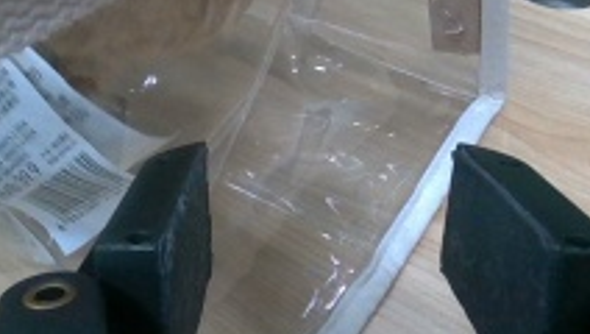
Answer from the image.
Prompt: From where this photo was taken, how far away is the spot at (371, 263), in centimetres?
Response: About 20.9cm.

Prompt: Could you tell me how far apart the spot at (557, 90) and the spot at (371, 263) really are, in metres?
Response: Around 0.119m.

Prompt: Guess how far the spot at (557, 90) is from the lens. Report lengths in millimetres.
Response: About 261mm from the camera.

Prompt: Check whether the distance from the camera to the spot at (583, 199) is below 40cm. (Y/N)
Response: Y

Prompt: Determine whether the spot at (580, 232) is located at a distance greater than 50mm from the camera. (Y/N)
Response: Y

